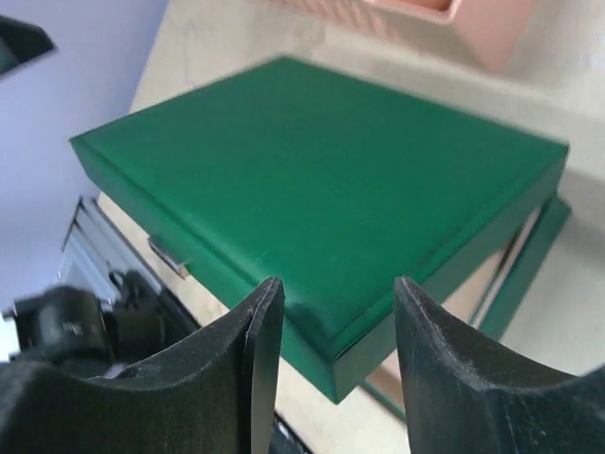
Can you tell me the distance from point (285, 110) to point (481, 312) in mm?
167

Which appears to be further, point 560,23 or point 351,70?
point 351,70

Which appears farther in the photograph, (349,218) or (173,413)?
(349,218)

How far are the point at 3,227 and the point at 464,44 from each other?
0.669 meters

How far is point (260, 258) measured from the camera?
180 mm

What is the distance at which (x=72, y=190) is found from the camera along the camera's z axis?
2.327 feet

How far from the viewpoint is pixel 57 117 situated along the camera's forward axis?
0.648 metres

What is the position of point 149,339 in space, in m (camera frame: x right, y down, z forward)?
(-0.170, 0.126, 0.513)

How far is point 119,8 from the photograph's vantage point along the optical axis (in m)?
0.630

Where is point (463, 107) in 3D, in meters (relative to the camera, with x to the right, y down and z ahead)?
(0.124, -0.092, 0.336)

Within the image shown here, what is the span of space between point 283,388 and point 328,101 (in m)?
0.273

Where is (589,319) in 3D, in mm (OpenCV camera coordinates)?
(180, 58, 263)

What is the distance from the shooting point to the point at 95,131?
11.28 inches

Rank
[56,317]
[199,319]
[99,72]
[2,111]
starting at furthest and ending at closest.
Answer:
[99,72], [2,111], [199,319], [56,317]

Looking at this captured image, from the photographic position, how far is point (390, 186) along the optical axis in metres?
0.206

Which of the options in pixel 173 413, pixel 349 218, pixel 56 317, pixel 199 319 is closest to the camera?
pixel 173 413

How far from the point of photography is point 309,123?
0.862 ft

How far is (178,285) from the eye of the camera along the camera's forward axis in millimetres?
549

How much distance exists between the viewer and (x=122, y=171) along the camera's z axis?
247 millimetres

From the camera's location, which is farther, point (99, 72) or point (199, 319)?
point (99, 72)

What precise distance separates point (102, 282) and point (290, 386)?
37.0 cm

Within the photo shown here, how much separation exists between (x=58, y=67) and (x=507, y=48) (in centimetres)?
56.4

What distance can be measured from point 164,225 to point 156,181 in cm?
3.0
